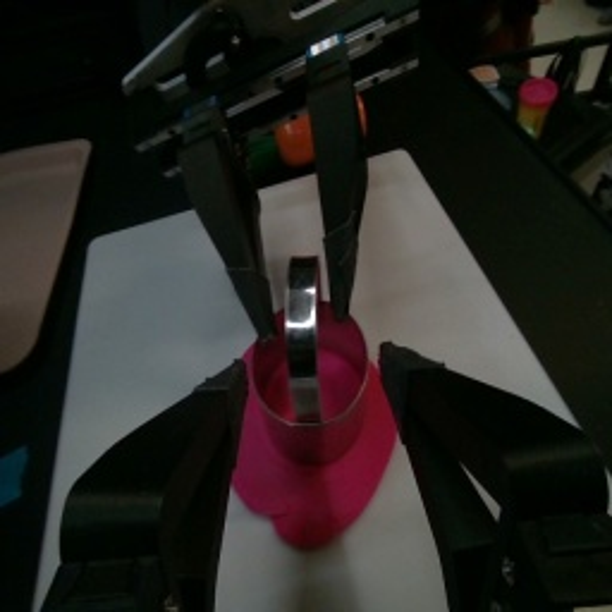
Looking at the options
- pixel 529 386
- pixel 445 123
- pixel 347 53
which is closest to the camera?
pixel 347 53

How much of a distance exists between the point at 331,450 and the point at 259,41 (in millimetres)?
140

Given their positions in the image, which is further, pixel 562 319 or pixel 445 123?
pixel 445 123

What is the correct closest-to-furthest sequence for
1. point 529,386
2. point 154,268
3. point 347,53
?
point 347,53 < point 529,386 < point 154,268

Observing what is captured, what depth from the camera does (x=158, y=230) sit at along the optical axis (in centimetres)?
28.7

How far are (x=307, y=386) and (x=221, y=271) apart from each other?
5.12 inches

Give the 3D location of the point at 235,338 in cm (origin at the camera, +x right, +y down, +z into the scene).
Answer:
(-4.5, 1.2, 23.1)

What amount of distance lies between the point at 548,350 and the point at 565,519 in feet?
0.55

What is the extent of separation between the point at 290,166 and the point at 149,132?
0.510ft

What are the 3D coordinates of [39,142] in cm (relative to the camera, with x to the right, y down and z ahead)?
(-27.0, -12.7, 37.0)

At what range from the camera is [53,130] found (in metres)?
0.38

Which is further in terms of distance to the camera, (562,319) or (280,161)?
(280,161)

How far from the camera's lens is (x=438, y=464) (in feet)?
0.38

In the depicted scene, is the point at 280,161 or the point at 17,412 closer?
the point at 17,412

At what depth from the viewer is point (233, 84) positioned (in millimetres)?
163

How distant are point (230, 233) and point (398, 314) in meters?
0.11

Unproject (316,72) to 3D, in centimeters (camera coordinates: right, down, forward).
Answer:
(0.3, -7.5, 15.6)

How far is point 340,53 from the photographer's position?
0.15m

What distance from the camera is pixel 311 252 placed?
265 mm

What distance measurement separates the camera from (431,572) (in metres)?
0.16

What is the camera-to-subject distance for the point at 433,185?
0.30m

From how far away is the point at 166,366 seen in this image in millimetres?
223

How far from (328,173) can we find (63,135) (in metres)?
0.35
